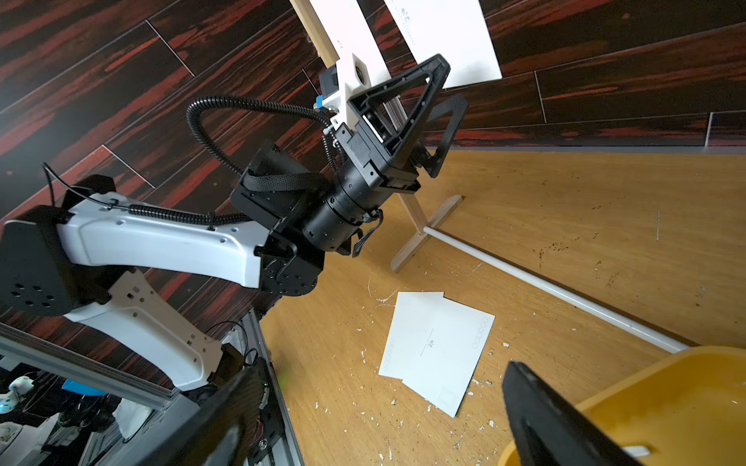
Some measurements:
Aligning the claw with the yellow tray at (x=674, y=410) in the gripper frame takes 27.2 centimeters right and 15.7 centimeters down.
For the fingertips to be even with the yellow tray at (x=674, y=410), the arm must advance 8.5 centimeters.
